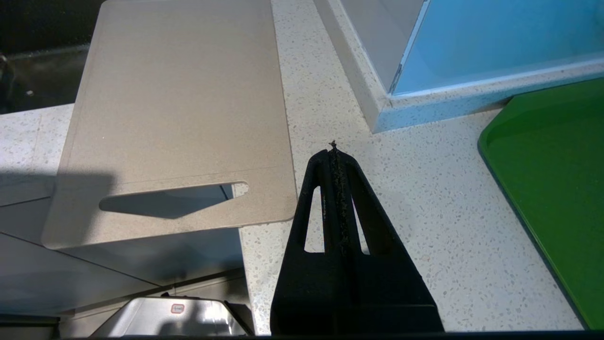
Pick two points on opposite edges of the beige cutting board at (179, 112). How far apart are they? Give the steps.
Physical size ≈ 25.9 cm
Endpoints: (70, 126), (283, 99)
Size in the image = sqrt((283 - 70)^2 + (126 - 99)^2) = 215 px
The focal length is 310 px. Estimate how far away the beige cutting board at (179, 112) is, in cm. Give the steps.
Distance from the camera = focal length * physical size / size in the image = 310 * 25.9 / 215 = 37.3 cm
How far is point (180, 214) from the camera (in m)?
0.320
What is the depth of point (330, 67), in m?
0.415
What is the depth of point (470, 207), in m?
0.324
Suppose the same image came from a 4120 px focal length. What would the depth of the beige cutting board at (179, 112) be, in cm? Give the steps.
Distance from the camera = focal length * physical size / size in the image = 4120 * 25.9 / 215 = 496.3 cm
